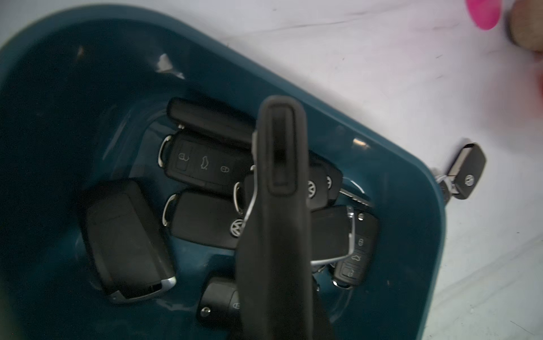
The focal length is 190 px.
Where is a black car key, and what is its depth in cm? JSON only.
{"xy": [206, 164], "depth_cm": 12.4}
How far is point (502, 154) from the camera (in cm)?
26.9
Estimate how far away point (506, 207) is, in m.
0.276
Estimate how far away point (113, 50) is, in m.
0.086
